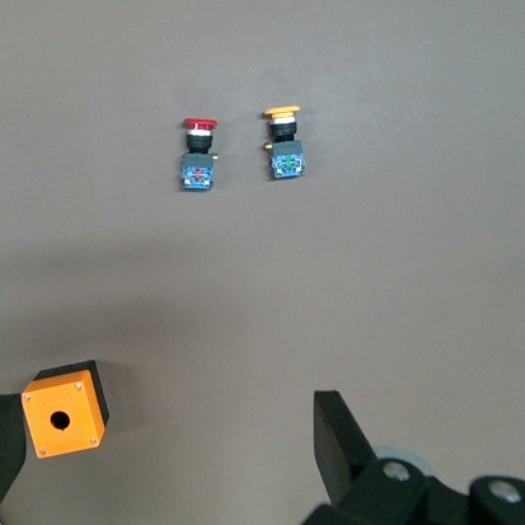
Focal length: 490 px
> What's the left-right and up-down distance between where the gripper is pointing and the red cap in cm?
right by 0.9 cm, up by 12.2 cm
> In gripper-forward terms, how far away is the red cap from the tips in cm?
38.5 cm
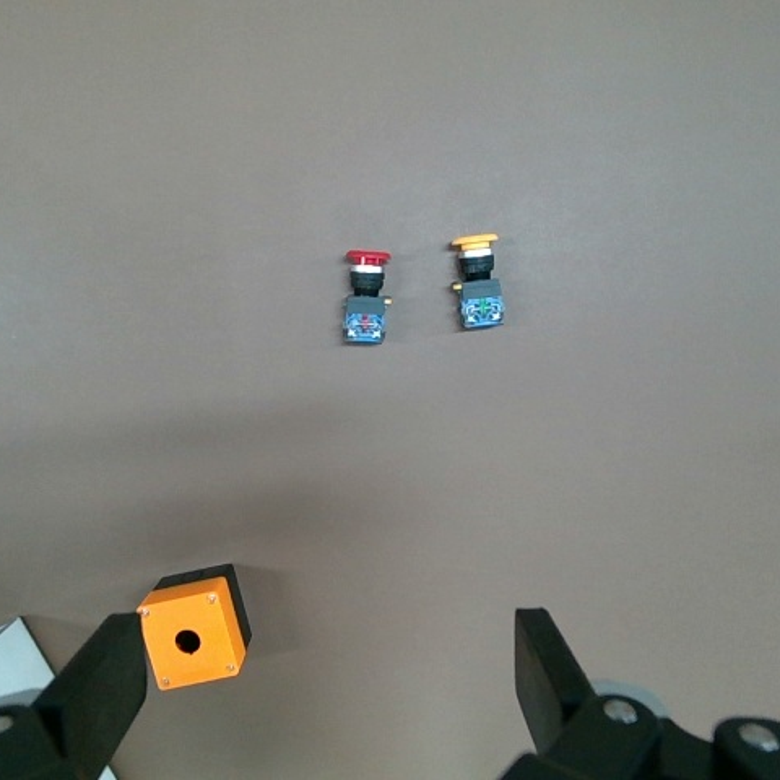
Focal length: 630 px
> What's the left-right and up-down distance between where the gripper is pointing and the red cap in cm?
right by 0.4 cm, up by 13.1 cm
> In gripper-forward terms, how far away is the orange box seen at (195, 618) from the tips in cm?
34.6 cm
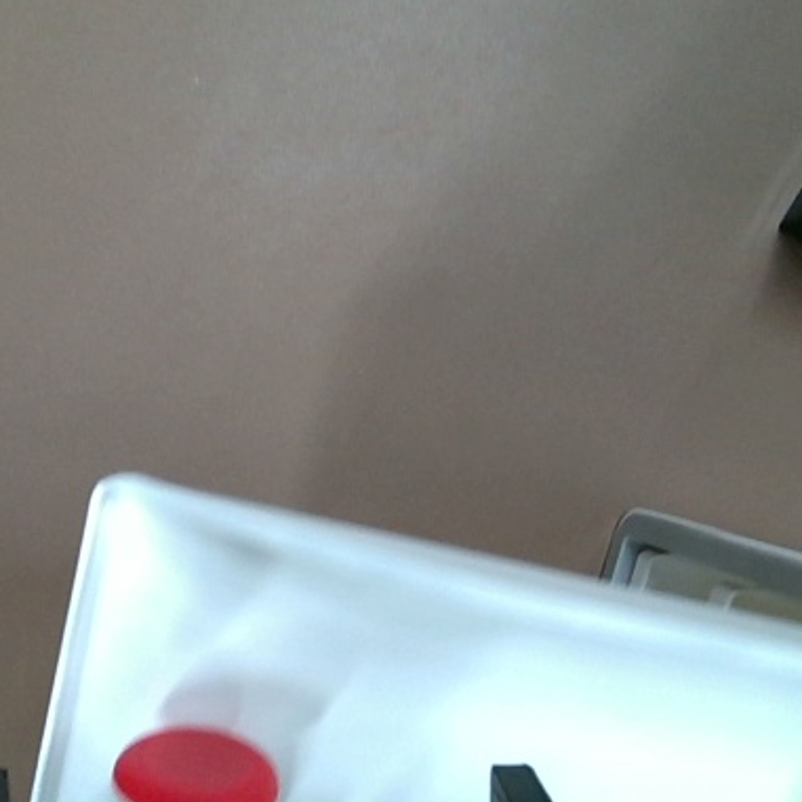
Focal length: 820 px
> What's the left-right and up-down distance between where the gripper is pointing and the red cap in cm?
left by 2.0 cm, down by 3.5 cm
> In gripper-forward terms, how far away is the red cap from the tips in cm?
7.0 cm
